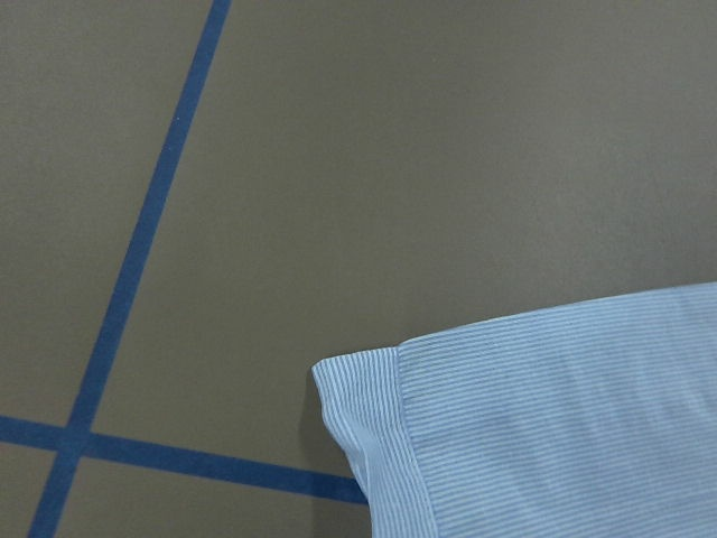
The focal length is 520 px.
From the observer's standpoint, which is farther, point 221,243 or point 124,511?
point 221,243

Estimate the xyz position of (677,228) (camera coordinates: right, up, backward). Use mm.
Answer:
(189, 26, -309)

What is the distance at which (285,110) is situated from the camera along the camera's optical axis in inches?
11.34

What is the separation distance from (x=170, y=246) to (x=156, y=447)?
0.094m

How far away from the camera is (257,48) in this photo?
0.974ft

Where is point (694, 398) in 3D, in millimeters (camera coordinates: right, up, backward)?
(178, -67, -275)

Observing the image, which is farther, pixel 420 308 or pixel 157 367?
pixel 420 308

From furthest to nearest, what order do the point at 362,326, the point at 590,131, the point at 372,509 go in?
the point at 590,131 > the point at 362,326 > the point at 372,509

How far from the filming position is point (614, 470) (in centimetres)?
25.4

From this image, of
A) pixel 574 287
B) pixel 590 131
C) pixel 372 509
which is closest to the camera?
pixel 372 509

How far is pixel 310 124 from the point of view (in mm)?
288

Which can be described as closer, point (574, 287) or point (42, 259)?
point (42, 259)

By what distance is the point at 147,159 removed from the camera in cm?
26.6

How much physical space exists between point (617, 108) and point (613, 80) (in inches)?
0.83

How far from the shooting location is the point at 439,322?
26.6 cm

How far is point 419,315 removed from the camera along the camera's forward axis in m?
0.265

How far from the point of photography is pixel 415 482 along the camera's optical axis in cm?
23.1

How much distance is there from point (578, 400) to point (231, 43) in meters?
0.269

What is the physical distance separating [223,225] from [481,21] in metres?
0.211

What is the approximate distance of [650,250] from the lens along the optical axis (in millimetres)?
300

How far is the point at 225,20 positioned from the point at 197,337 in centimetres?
18.4

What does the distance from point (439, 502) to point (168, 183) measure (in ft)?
0.658

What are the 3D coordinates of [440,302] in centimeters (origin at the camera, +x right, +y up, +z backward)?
(4.2, -1.6, -26.9)
